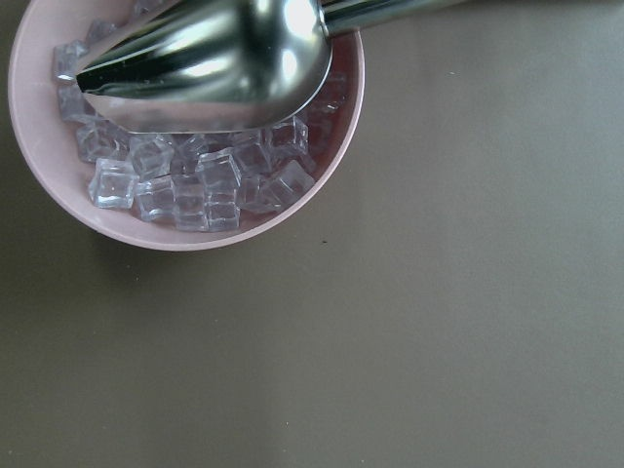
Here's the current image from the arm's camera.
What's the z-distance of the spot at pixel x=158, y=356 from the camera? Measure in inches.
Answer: 13.1 inches
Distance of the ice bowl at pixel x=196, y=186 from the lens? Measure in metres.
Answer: 0.290 metres
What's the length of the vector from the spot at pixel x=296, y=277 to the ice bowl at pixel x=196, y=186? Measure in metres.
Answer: 0.101 metres
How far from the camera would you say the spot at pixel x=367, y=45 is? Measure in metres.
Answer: 0.357 metres
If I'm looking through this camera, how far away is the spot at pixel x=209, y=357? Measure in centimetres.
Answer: 33.2 centimetres
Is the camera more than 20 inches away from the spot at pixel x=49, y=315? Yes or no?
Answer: no
